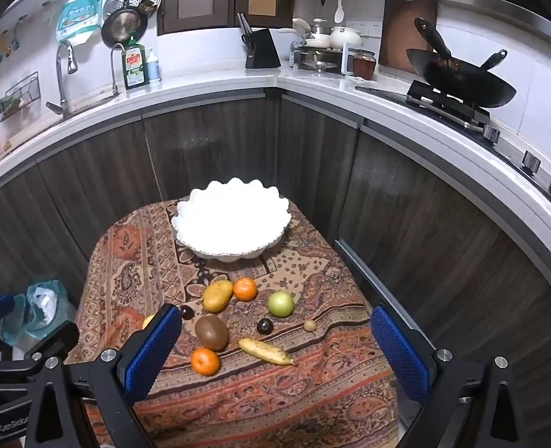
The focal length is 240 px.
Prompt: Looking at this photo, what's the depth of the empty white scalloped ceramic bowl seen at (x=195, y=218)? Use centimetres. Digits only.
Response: 59.4

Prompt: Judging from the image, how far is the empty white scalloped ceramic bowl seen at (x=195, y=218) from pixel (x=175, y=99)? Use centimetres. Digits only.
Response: 35.9

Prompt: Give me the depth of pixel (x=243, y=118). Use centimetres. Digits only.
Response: 71.7

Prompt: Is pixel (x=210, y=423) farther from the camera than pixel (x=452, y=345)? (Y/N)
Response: N.

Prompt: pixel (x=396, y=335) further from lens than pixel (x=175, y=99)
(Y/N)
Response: N.

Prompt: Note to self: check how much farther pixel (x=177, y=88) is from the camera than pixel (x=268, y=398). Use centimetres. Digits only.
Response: 24.1

